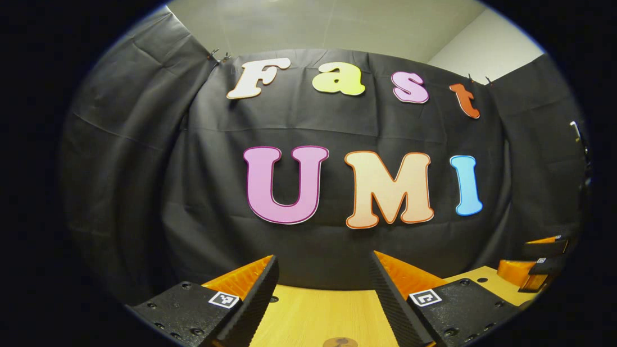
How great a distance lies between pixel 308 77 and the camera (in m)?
0.828

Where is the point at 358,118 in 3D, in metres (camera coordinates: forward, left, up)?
(0.745, -0.220, 0.282)

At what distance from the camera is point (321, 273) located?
0.670 meters

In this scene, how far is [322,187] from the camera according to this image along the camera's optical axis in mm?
696

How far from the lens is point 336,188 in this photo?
2.269 ft

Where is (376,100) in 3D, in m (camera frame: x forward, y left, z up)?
(0.758, -0.322, 0.406)

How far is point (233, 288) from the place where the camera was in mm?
79

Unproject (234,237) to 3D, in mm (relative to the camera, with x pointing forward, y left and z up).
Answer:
(709, 335, -318)

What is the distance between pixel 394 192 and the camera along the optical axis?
66.9 cm

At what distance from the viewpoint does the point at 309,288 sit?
68.2cm

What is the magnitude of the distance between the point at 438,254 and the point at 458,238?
0.145 meters

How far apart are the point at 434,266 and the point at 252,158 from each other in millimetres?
1038

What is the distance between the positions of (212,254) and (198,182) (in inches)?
15.76

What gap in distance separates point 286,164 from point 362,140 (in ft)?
1.119

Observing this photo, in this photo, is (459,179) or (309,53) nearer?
(459,179)

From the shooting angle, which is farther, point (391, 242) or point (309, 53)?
point (309, 53)

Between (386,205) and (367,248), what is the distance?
0.223 meters

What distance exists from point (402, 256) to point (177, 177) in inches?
46.90

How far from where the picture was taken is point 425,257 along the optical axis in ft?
2.014

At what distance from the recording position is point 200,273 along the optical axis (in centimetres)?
69.8
